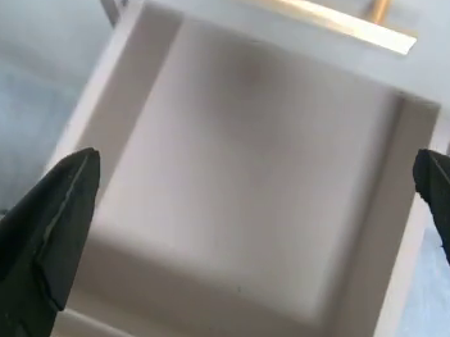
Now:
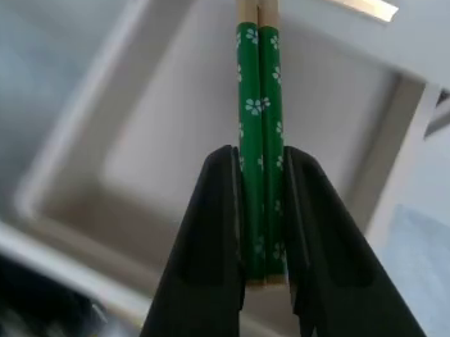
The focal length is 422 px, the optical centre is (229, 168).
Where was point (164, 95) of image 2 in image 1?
[155, 132]
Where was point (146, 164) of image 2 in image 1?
[141, 208]
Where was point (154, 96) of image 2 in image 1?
[144, 134]
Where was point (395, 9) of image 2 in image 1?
[413, 40]
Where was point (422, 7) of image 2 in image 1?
[441, 32]
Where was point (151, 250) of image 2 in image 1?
[153, 302]
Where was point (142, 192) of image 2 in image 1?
[139, 239]
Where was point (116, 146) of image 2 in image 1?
[106, 191]
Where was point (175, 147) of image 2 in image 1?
[170, 188]
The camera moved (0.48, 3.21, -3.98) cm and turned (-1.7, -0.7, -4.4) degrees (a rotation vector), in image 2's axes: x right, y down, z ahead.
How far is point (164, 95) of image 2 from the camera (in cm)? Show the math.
In image 1: (155, 132)
Lens distortion: small
Without the rotation = (155, 132) rotated by (1.7, 0.7, 4.4) degrees = (164, 114)
Shift in y = 114 − 95 = 19 px
Pixels from centre = 114 − 168 = -54 px
Depth = (focal length × move down − pixels from centre × move ahead) / shift = (422 × 3.21 − (-54) × (-3.98)) / 19 = (1354.62 − 214.92) / 19 = 1139.7 / 19 = 60.0 cm
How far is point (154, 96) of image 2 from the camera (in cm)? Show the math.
In image 1: (144, 134)
Lens distortion: small
Without the rotation = (144, 134) rotated by (1.7, 0.7, 4.4) degrees = (152, 115)
Shift in y = 115 − 96 = 19 px
Pixels from centre = 115 − 168 = -53 px
Depth = (focal length × move down − pixels from centre × move ahead) / shift = (422 × 3.21 − (-53) × (-3.98)) / 19 = (1354.62 − 210.94) / 19 = 1143.68 / 19 = 60.2 cm
